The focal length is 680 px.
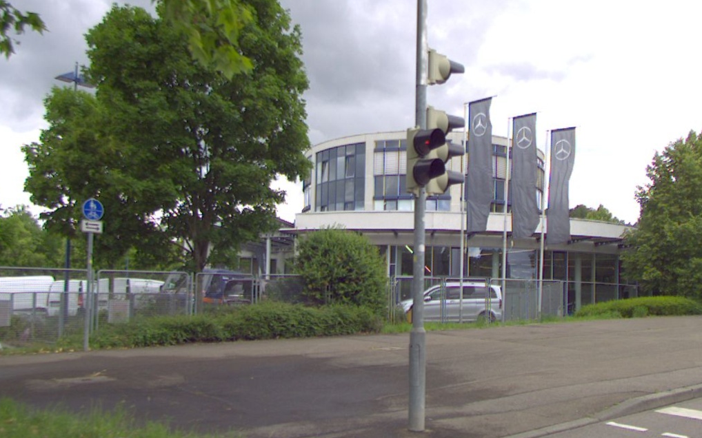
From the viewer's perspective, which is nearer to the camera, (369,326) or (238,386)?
(238,386)

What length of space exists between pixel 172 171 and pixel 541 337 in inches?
394

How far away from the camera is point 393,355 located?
12610 mm

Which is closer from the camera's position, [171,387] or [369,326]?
[171,387]

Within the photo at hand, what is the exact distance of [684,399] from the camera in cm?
850

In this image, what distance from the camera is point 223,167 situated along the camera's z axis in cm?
1712

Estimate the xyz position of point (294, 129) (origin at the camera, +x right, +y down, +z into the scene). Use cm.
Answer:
(-145, -215, 1750)

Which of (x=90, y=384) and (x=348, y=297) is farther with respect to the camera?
(x=348, y=297)

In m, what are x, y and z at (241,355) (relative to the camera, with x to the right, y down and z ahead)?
(-2.03, 2.42, 12.38)

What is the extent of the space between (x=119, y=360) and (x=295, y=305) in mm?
6658

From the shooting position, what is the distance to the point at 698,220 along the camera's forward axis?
35063 millimetres

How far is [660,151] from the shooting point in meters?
37.8

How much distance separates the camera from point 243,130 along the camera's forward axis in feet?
65.4

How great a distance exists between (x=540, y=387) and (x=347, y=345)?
245 inches

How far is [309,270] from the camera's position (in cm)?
1895

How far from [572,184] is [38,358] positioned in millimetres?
21096

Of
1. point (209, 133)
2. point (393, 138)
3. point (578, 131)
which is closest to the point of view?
point (209, 133)

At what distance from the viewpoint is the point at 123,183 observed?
16.1 m

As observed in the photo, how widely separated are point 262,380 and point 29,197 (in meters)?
17.4

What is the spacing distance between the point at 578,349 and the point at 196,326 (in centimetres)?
821

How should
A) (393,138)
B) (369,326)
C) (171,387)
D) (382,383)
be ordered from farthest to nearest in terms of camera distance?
(393,138) > (369,326) > (382,383) > (171,387)

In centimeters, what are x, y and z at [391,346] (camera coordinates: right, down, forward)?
(85, 264, 1460)

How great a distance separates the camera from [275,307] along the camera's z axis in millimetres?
16993
